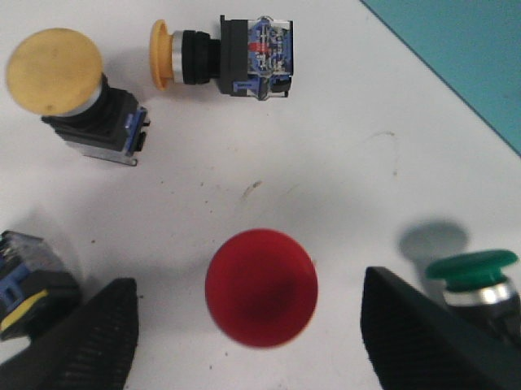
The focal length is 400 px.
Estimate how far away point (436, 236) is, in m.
0.212
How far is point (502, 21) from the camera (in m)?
0.243
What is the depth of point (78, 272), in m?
0.209
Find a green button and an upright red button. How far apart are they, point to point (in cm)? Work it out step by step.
Green button: at (476, 273), depth ≈ 17.1 cm
Upright red button: at (260, 296), depth ≈ 13.4 cm
Gap in the image plane ≈ 9.1 cm
Depth gap = 17.1 - 13.4 = 3.7 cm
Distance = sqrt(gap in the image plane^2 + depth gap^2) = sqrt(9.1^2 + 3.7^2) = 9.8 cm
